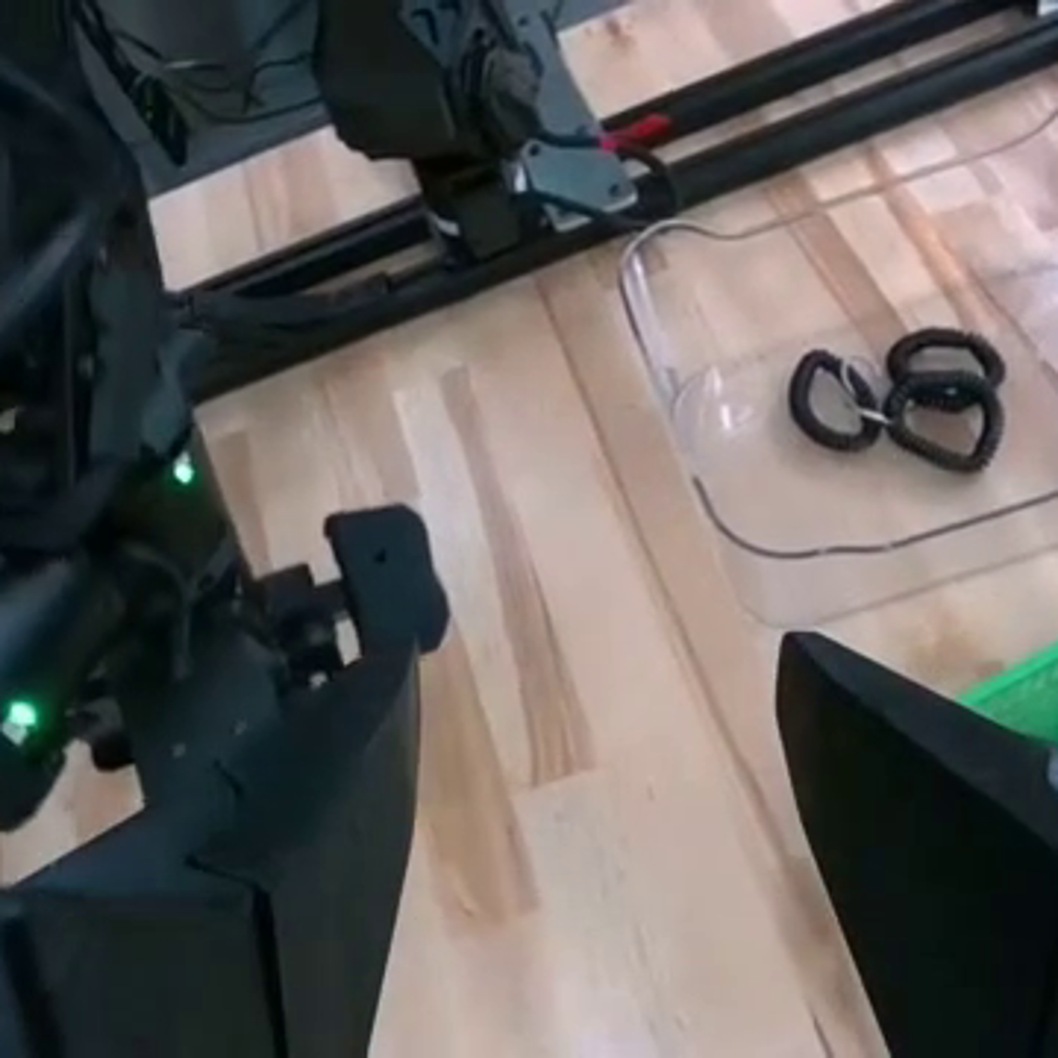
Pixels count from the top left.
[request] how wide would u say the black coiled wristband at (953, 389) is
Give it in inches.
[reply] 2.0
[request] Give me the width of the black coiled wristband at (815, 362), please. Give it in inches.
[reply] 2.0
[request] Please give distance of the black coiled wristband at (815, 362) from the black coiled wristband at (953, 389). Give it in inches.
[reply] 2.6
